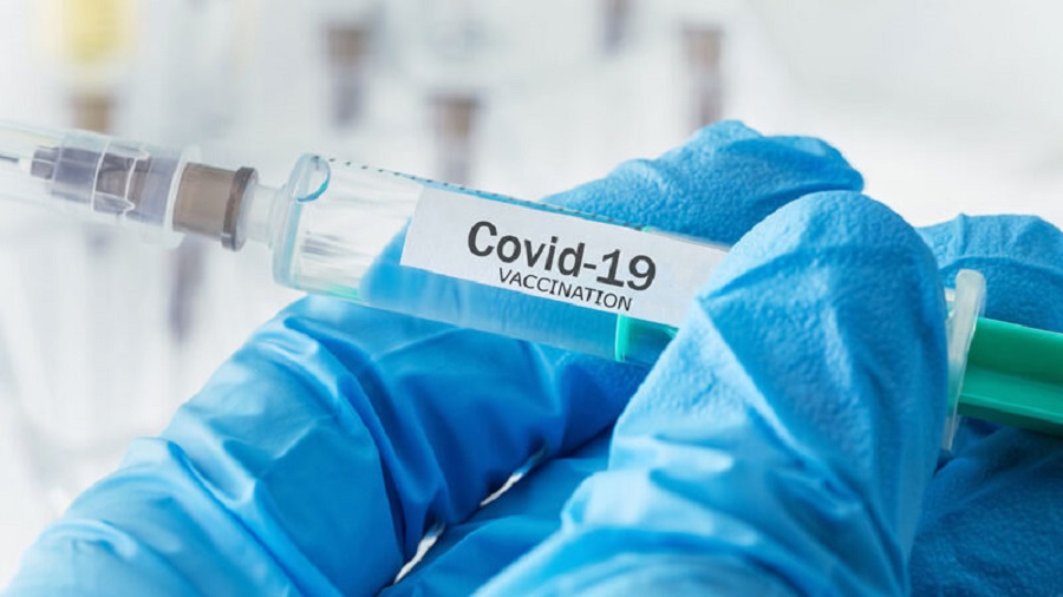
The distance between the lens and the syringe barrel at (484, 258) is 16.1 cm.
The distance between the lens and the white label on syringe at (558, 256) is 16.0 cm.
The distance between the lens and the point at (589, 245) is 16.0 cm.
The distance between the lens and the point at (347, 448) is 16.0 cm.
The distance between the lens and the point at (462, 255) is 16.1 cm.
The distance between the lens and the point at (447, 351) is 17.1 cm.
